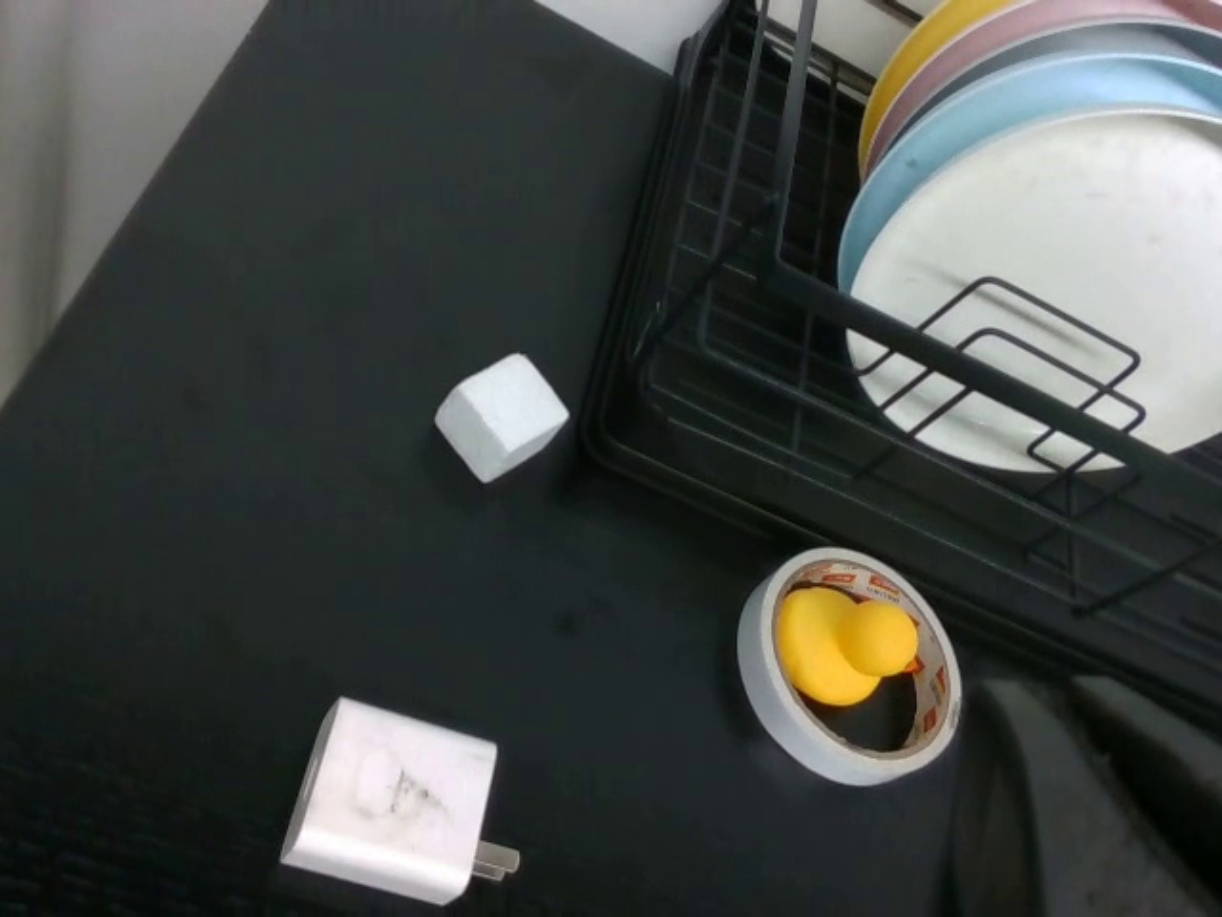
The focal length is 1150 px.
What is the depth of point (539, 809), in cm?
40.0
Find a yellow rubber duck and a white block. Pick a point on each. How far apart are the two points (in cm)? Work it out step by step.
Yellow rubber duck: at (837, 644), depth ≈ 46.3 cm
White block: at (503, 411), depth ≈ 44.8 cm
Offset in the image plane ≈ 16.2 cm
Depth offset = 46.3 - 44.8 = 1.5 cm
Straight-line distance = sqrt(offset in the image plane^2 + depth offset^2) = sqrt(16.2^2 + 1.5^2) = 16.3 cm
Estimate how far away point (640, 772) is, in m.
0.42
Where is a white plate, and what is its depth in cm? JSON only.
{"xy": [1093, 209], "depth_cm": 47.4}
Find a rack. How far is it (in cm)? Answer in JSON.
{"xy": [728, 400], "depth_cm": 52.6}
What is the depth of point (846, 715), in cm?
47.5
